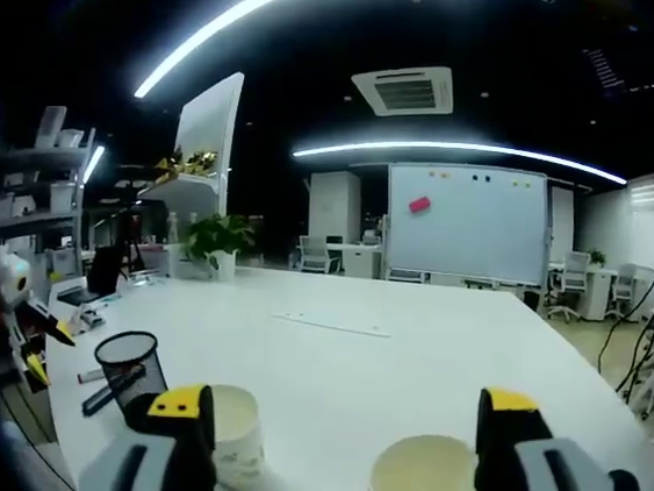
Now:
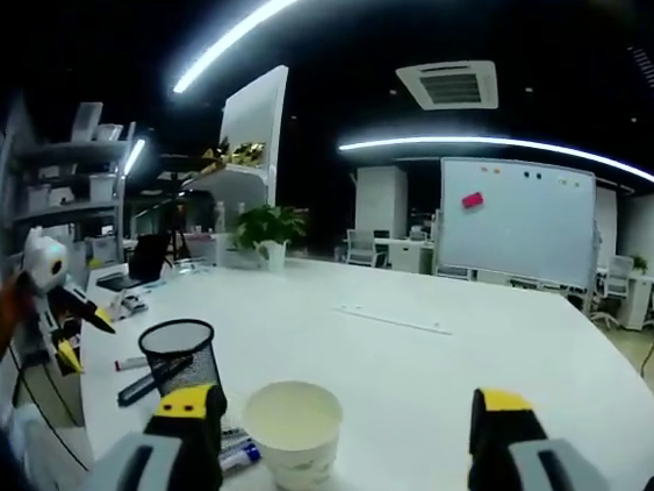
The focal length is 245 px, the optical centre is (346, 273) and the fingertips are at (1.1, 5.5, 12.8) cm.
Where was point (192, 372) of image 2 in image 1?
[146, 382]
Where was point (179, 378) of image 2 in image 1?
[136, 387]
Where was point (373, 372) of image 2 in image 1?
[310, 376]
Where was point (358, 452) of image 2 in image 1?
[292, 451]
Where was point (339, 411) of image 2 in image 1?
[255, 409]
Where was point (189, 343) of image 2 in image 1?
[136, 354]
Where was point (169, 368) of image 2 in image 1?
[124, 379]
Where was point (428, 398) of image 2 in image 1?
[363, 399]
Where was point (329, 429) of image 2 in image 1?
[246, 424]
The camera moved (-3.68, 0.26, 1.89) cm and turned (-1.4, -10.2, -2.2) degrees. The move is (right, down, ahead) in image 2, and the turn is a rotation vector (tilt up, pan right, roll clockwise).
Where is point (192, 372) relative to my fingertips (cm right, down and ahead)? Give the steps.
Same point in image 1: (146, 382)
Lens distortion: too large to triangulate
Estimated depth ≈ 18.5 cm
Right of the camera ≈ -14.7 cm
Down from the camera ≈ 9.4 cm
From the fingertips = (right, down, depth) − fingertips = (-14.7, 9.4, 18.5) − (1.1, 5.5, 12.8) = (-15.8, 3.9, 5.7) cm
Between the fingers? no
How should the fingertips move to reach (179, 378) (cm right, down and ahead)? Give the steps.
Same point in image 1: (136, 387)
Lens distortion: too large to triangulate
Estimated depth ≈ 17.5 cm
Right of the camera ≈ -15.8 cm
Down from the camera ≈ 9.9 cm
From the fingertips = (right, down, depth) − fingertips = (-15.8, 9.9, 17.5) − (1.1, 5.5, 12.8) = (-16.9, 4.4, 4.7) cm
Between the fingers? no
